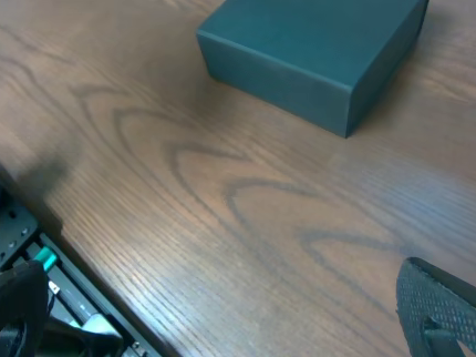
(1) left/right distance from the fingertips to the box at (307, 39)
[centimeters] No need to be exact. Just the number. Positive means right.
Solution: +9
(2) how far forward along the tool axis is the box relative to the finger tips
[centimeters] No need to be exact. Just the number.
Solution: 32
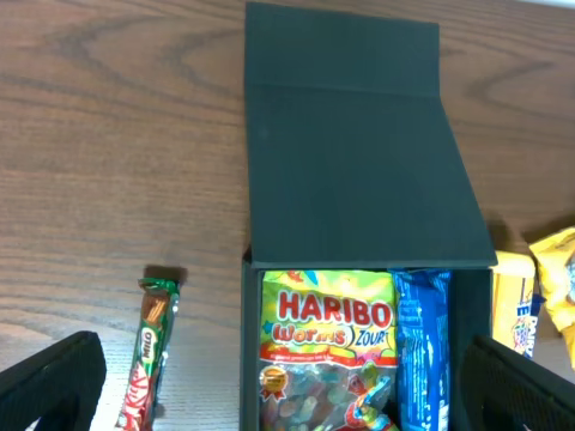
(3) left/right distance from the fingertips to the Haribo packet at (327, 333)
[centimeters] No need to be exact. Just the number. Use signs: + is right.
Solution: +4
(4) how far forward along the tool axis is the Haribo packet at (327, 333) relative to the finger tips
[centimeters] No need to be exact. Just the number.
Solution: 20
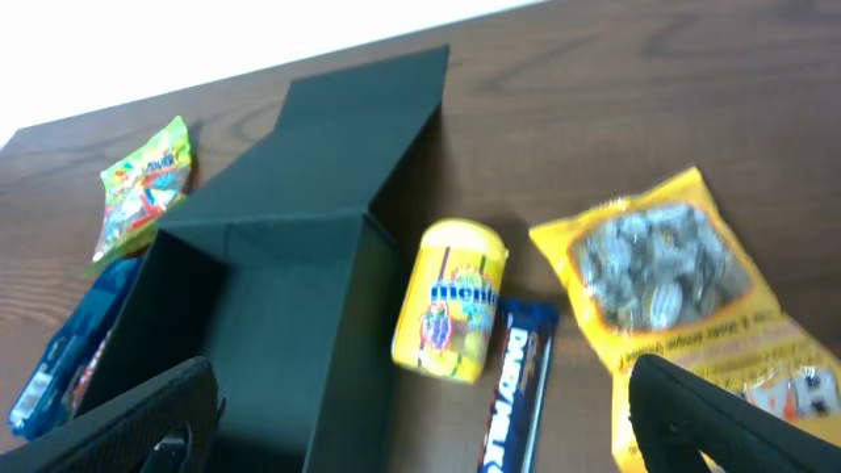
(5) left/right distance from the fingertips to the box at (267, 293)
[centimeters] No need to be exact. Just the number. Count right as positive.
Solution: -13
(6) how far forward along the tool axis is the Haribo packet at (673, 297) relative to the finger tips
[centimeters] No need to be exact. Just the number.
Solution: 12
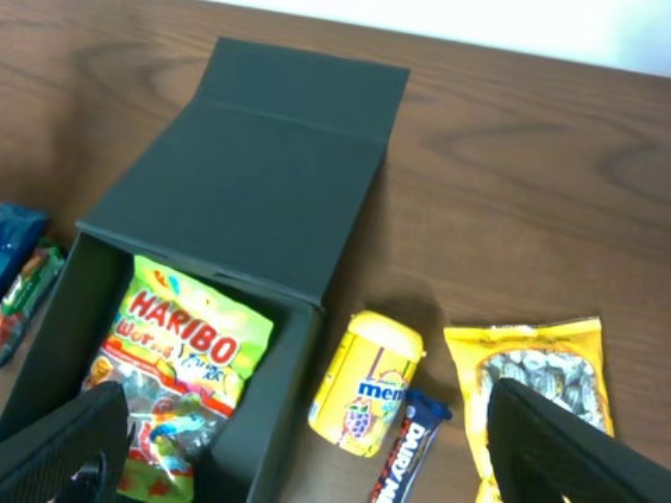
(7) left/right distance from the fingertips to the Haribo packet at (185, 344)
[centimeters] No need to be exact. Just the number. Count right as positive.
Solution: -10
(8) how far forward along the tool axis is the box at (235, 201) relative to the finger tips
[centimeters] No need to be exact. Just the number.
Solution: 27
